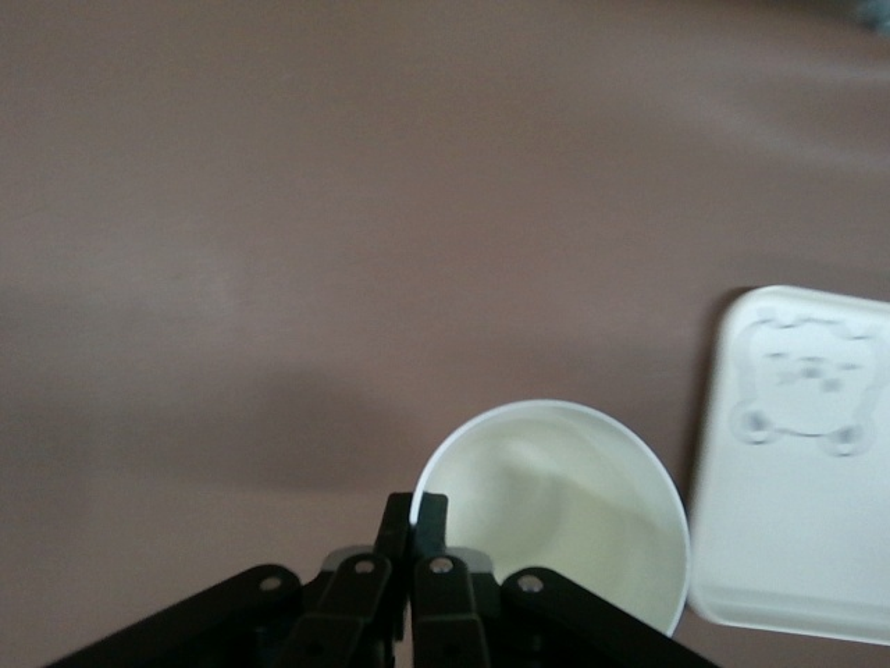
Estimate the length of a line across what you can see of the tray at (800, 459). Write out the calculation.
True size: about 22.8 cm
Edges: (788, 632), (794, 287)
Apparent size = sqrt((794 - 788)^2 + (632 - 287)^2) = 345 px
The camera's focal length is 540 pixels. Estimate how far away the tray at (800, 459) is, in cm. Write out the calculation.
Depth = focal length * true size / apparent size = 540 * 22.8 / 345 = 35.7 cm
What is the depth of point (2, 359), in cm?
32.6
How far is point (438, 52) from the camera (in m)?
0.34
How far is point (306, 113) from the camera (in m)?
0.34
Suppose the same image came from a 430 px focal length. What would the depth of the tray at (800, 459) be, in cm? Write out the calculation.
Depth = focal length * true size / apparent size = 430 * 22.8 / 345 = 28.4 cm
